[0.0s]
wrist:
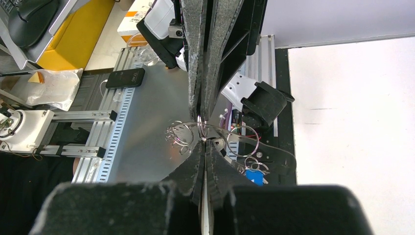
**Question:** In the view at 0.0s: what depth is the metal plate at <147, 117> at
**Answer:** 25.9 inches

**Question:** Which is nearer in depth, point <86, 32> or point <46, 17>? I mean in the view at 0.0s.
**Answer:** point <46, 17>

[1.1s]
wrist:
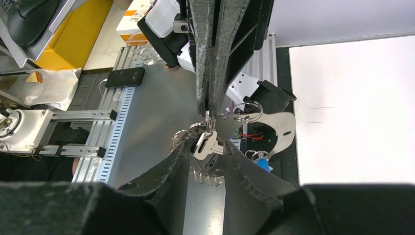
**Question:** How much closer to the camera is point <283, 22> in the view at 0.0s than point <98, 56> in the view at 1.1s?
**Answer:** 57.9 inches

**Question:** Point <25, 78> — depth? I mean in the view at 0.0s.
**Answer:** 88.9 inches

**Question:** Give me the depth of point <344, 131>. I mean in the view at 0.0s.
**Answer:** 19.3 inches

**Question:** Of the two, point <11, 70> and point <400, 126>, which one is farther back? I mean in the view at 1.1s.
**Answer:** point <11, 70>

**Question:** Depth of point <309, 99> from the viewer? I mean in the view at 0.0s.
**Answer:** 21.5 inches

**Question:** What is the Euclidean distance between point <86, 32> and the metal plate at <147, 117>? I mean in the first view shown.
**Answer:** 77.7 inches

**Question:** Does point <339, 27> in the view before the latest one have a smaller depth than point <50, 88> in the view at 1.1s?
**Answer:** yes

